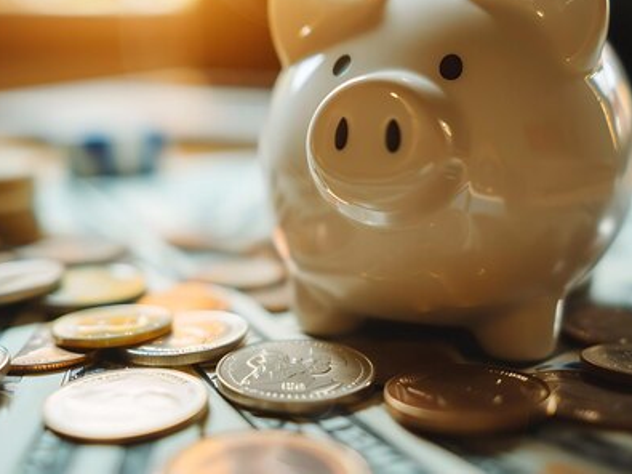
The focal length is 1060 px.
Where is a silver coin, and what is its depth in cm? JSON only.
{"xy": [125, 404], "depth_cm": 15.9}
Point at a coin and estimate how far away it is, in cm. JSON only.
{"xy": [466, 399], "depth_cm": 15.5}
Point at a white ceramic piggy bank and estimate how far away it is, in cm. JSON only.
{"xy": [447, 140], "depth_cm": 15.6}
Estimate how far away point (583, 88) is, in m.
0.168
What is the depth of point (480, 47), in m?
0.165
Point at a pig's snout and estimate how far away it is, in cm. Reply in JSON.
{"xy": [383, 148], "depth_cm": 15.4}
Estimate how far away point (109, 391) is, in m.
0.162
